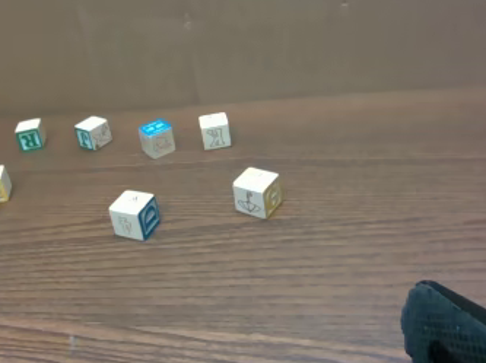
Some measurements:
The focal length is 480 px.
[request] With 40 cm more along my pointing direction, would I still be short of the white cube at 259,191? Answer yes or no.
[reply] no
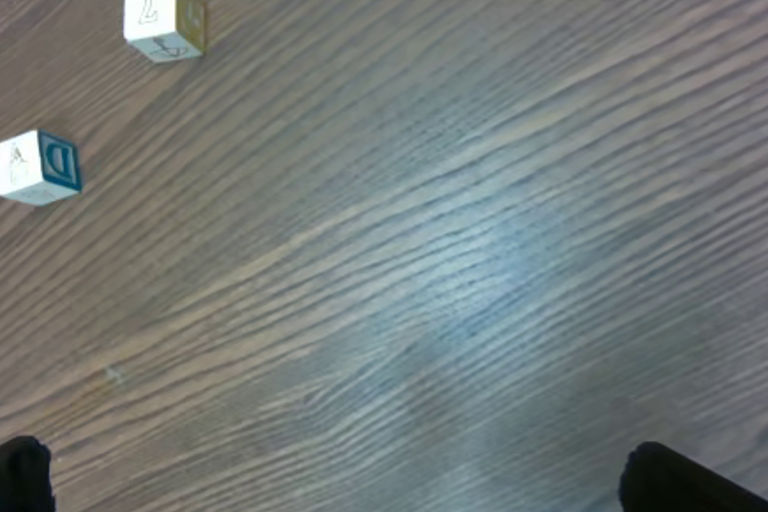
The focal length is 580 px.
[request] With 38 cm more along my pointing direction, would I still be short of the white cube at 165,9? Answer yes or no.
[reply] no
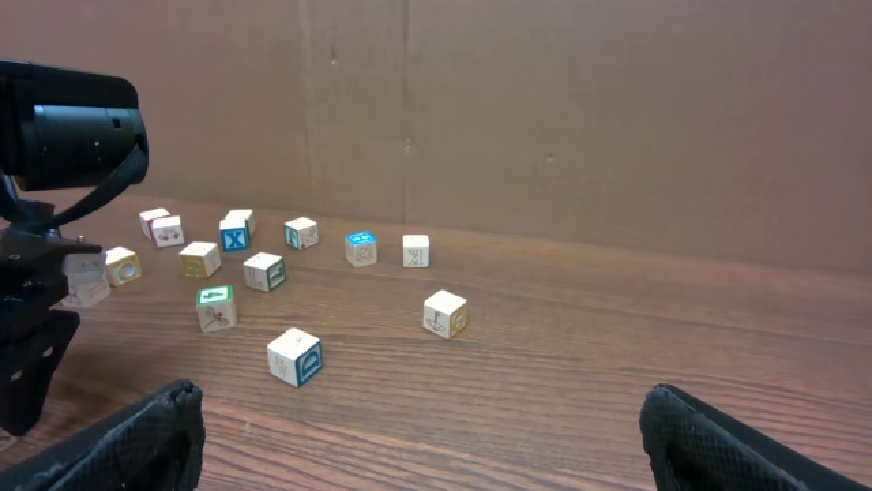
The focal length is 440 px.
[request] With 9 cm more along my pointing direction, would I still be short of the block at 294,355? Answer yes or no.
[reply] yes
